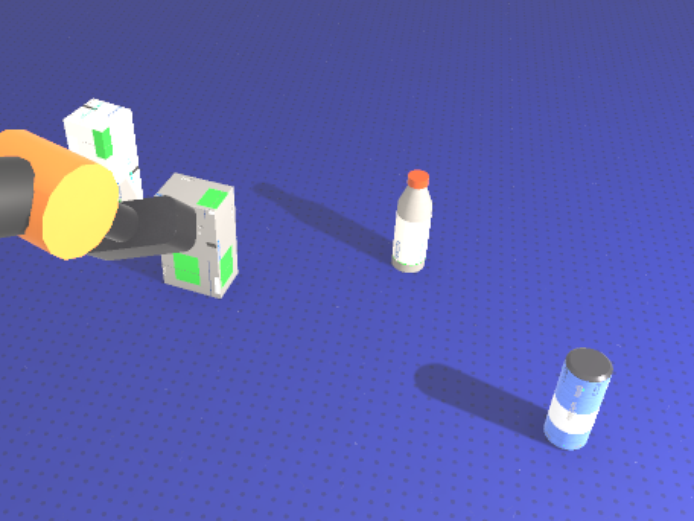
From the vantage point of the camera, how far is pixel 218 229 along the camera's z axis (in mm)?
1133

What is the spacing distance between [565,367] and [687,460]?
0.693ft

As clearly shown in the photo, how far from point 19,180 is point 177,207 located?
8.50 inches

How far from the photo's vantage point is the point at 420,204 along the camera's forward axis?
119.8 centimetres

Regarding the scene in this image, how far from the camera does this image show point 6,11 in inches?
75.97

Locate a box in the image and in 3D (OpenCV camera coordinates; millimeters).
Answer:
(213, 236), at (-185, -33, 1134)

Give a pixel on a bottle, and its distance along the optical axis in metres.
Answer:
[413, 224], 1.214 metres

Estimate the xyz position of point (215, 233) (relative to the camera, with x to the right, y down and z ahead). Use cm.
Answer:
(-18.2, -3.7, 112.9)

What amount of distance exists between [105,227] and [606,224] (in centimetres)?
87.8

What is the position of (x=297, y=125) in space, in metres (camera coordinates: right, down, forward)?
(-0.096, -0.261, 1.587)

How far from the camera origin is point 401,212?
1.213 metres

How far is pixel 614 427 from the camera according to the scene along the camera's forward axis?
1.070 metres

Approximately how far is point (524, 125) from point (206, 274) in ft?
2.470

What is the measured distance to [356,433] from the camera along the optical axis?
1.039m

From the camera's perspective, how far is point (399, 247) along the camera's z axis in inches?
49.28

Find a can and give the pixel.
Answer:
(577, 398)

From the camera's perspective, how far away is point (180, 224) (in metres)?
0.929
